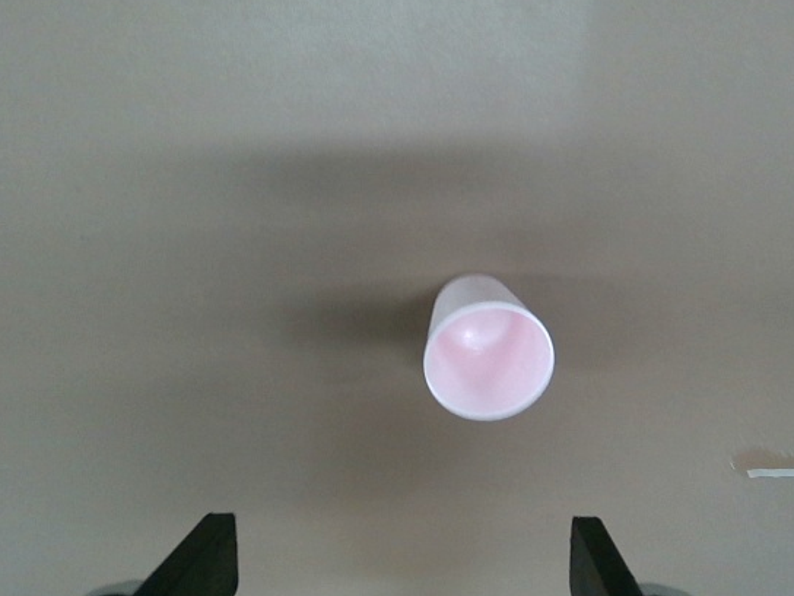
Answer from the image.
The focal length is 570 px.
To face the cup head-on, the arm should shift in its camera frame up.
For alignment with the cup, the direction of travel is right.
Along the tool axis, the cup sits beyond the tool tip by 24.6 centimetres.
